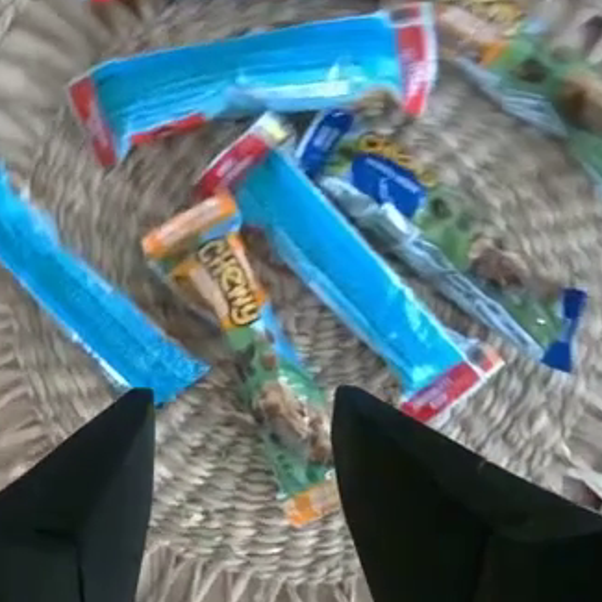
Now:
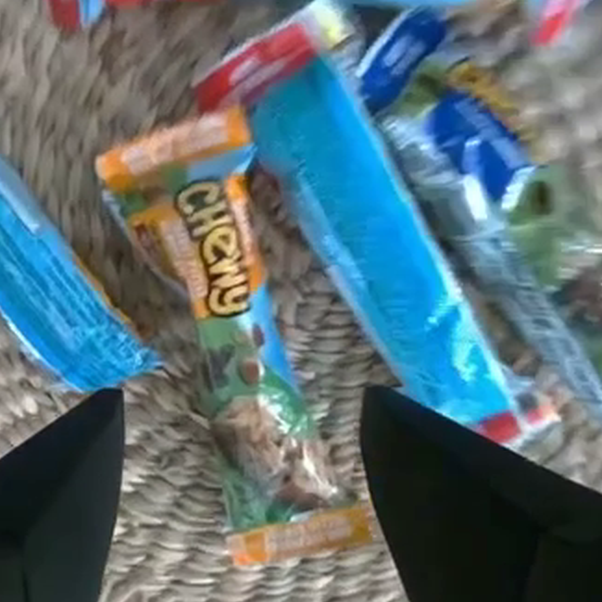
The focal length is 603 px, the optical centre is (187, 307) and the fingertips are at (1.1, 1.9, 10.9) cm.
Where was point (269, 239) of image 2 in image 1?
[267, 276]
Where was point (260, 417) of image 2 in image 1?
[283, 394]
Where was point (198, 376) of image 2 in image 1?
[236, 383]
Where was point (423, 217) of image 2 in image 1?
[366, 238]
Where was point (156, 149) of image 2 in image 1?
[179, 226]
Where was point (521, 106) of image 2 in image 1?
[418, 154]
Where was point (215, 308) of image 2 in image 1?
[236, 320]
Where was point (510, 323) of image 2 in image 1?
[452, 301]
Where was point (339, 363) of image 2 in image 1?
[337, 356]
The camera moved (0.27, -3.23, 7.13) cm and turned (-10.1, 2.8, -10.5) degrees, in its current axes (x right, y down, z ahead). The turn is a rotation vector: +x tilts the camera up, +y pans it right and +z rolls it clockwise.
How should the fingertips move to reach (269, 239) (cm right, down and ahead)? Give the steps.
In image 1: (267, 276)
Lens distortion: small
Without the rotation = (267, 276) rotated by (10.1, -2.8, 10.5) degrees = (253, 181)
Disparity in y = 181 - 239 = -58 px
Pixels from centre = 181 - 307 = -126 px
Depth = (focal length × move down - pixels from centre × move ahead) / disparity = (603 × (-3.23) - (-126) × 7.13) / (-58) = (-1947.69 - (-898.38)) / (-58) = -1049.31 / (-58) = 18.1 cm
Right of the camera = (x - centre x) × depth / focal length = (269 - 187) × 18.1 / 603 = 2.5 cm
Down from the camera = (y - centre y) × depth / focal length = (239 - 307) × 18.1 / 603 = -2.0 cm
Offset = (right, down, depth) - fingertips = (2.5, -2.0, 18.1) - (1.1, 1.9, 10.9) = (1.4, -3.9, 7.2) cm
Between the fingers? no
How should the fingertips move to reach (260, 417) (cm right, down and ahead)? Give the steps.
In image 1: (283, 394)
Lens distortion: small
Without the rotation = (283, 394) rotated by (10.1, -2.8, 10.5) degrees = (245, 301)
Disparity in y = 301 - 417 = -116 px
Pixels from centre = 301 - 307 = -6 px
Depth = (focal length × move down - pixels from centre × move ahead) / disparity = (603 × (-3.23) - (-6) × 7.13) / (-116) = (-1947.69 - (-42.78)) / (-116) = -1904.91 / (-116) = 16.4 cm
Right of the camera = (x - centre x) × depth / focal length = (260 - 187) × 16.4 / 603 = 2.0 cm
Down from the camera = (y - centre y) × depth / focal length = (417 - 307) × 16.4 / 603 = 3.0 cm
Offset = (right, down, depth) - fingertips = (2.0, 3.0, 16.4) - (1.1, 1.9, 10.9) = (0.9, 1.1, 5.5) cm
Between the fingers? no
